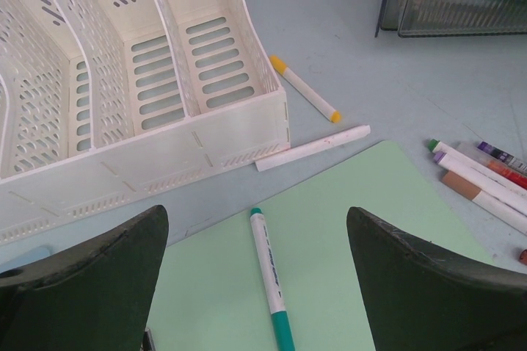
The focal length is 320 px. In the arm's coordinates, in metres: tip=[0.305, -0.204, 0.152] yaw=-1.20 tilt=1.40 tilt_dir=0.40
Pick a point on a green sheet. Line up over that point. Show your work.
Green sheet: pixel (210, 313)
Spot straight below the gripper: (277, 276)
Gap right in the image ~ -0.058 m
Gap up in the image ~ -0.028 m
Image right, in the arm's axes = (cos(yaw), sin(yaw)) = (cos(-1.20), sin(-1.20)) = (0.362, -0.932)
Image up, in the arm's axes = (-sin(yaw), cos(yaw)) = (0.932, 0.362)
Move = gap right * image right + gap up * image up = -0.058 * (0.362, -0.932) + (-0.028) * (0.932, 0.362) = (-0.047, 0.044) m
Goal = tip + move = (0.305, -0.204) + (-0.047, 0.044) = (0.258, -0.160) m
Distance to move = sqrt((-0.047)**2 + 0.044**2) = 0.064 m
Lined up before the move (within 0.02 m)? 0.064 >= 0.02, so no
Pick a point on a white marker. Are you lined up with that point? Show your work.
White marker: pixel (357, 132)
Spot straight below the gripper: (277, 276)
Gap right in the image ~ 0.085 m
Gap up in the image ~ 0.139 m
Image right, in the arm's axes = (cos(yaw), sin(yaw)) = (cos(-1.20), sin(-1.20)) = (0.362, -0.932)
Image up, in the arm's axes = (-sin(yaw), cos(yaw)) = (0.932, 0.362)
Move = gap right * image right + gap up * image up = 0.085 * (0.362, -0.932) + 0.139 * (0.932, 0.362) = (0.160, -0.029) m
Goal = tip + move = (0.305, -0.204) + (0.160, -0.029) = (0.465, -0.233) m
Distance to move = sqrt(0.160**2 + (-0.029)**2) = 0.163 m
Lined up (within 0.02 m)? 0.163 >= 0.02, so no
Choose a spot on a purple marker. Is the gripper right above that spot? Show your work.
Purple marker: pixel (445, 161)
Spot straight below the gripper: (277, 276)
Gap right in the image ~ 0.161 m
Gap up in the image ~ 0.098 m
Image right, in the arm's axes = (cos(yaw), sin(yaw)) = (cos(-1.20), sin(-1.20)) = (0.362, -0.932)
Image up, in the arm's axes = (-sin(yaw), cos(yaw)) = (0.932, 0.362)
Move = gap right * image right + gap up * image up = 0.161 * (0.362, -0.932) + 0.098 * (0.932, 0.362) = (0.150, -0.115) m
Goal = tip + move = (0.305, -0.204) + (0.150, -0.115) = (0.455, -0.319) m
Distance to move = sqrt(0.150**2 + (-0.115)**2) = 0.189 m
Lined up (within 0.02 m)? 0.189 >= 0.02, so no
